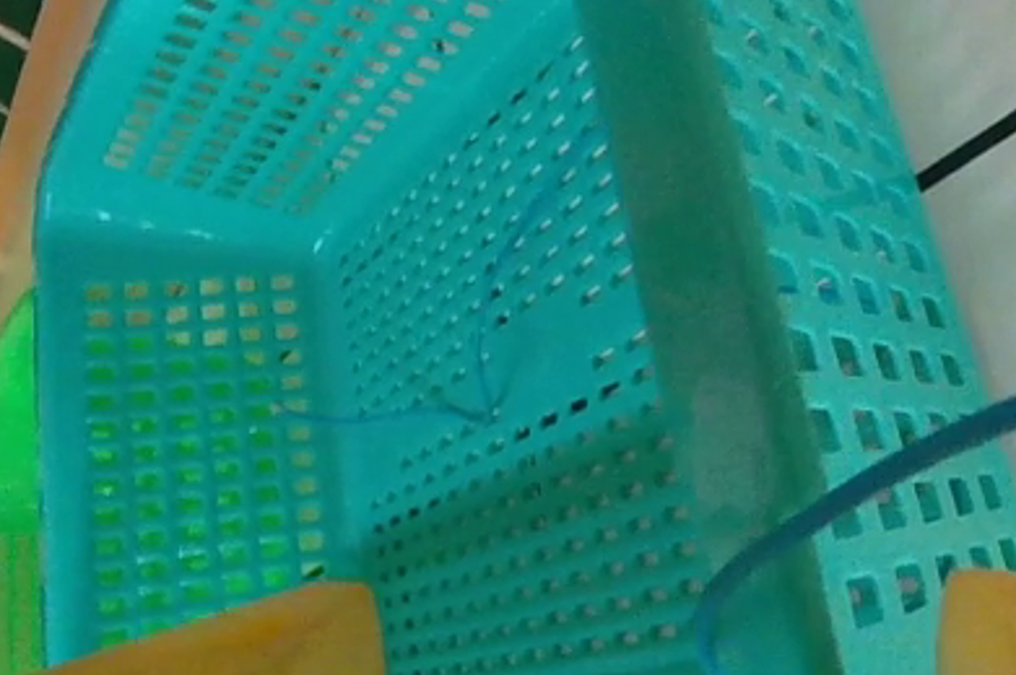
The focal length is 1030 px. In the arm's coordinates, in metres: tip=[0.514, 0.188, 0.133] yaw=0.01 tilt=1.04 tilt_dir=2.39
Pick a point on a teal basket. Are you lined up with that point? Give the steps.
Teal basket: at (487, 245)
Spot straight below the gripper: (719, 622)
Offset right in the image ≈ -0.212 m
Offset up in the image ≈ 0.080 m
Image right, in the arm's axes = (cos(yaw), sin(yaw)) = (cos(0.01), sin(0.01)) = (1.000, 0.010)
Image up, in the arm's axes = (-sin(yaw), cos(yaw)) = (-0.010, 1.000)
Move = offset right × image right + offset up × image up = -0.212 × (1.000, 0.010) + 0.080 × (-0.010, 1.000) = (-0.213, 0.078) m
Target = tip + move = (0.514, 0.188) + (-0.213, 0.078) = (0.301, 0.266) m
Distance to move = √((-0.213)² + 0.078²) = 0.227 m
Lined up (within 0.02 m)? 0.227 ≥ 0.02, so no
